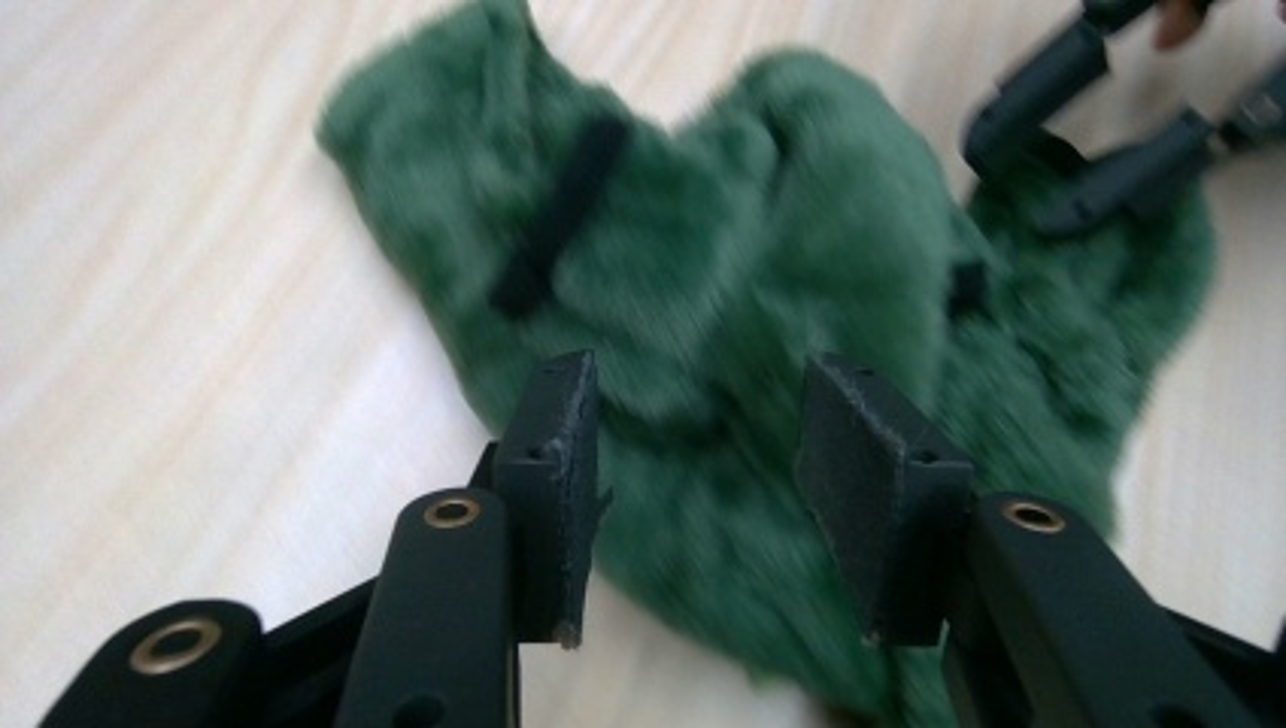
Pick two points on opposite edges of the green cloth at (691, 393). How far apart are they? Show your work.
True size ≈ 13.1 cm
Edges: (619, 587), (818, 56)
Size in pixels = √((818 - 619)² + (587 - 56)²) = 567 px
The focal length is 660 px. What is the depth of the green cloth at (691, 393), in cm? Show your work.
Distance = focal length · true size / size in pixels = 660 · 13.1 / 567 = 15.2 cm
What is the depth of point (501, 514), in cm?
7.0
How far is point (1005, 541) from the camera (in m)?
0.06
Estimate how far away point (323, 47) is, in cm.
22.4
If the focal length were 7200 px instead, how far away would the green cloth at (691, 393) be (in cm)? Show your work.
Distance = focal length · true size / size in pixels = 7200 · 13.1 / 567 = 166.3 cm
